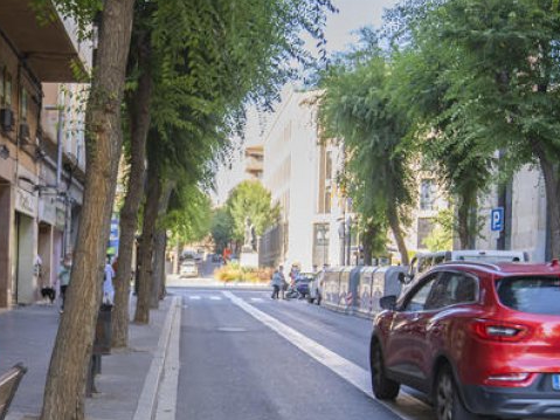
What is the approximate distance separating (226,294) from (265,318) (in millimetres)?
24368

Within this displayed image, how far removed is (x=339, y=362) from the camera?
15.4 m

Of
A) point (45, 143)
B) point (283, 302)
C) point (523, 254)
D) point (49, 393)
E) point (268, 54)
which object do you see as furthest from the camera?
point (283, 302)

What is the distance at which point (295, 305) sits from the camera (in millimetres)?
39449

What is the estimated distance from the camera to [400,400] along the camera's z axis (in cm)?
1103

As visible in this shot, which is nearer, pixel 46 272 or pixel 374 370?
pixel 374 370

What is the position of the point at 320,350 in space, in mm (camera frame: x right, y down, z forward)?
(758, 2758, 17436)

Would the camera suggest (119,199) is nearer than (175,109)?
No

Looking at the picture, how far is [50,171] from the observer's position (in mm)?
32792

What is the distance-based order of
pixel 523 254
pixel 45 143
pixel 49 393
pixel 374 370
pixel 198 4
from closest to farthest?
pixel 49 393 → pixel 198 4 → pixel 374 370 → pixel 523 254 → pixel 45 143

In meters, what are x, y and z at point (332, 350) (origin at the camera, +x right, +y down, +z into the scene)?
(0.99, 2.77, 17.55)

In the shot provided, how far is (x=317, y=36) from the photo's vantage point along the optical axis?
1324 centimetres

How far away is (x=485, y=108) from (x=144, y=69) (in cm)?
963

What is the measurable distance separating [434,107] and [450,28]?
678 centimetres

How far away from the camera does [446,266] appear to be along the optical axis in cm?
957

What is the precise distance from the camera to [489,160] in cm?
2583

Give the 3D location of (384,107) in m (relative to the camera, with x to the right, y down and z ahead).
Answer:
(3.54, -3.62, 31.81)

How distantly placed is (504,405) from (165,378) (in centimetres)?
539

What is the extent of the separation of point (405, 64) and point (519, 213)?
13.4 meters

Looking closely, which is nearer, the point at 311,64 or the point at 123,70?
the point at 123,70

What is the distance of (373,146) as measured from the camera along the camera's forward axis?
1261 inches

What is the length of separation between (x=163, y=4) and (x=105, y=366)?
577cm

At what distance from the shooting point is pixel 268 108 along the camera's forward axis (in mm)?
17996
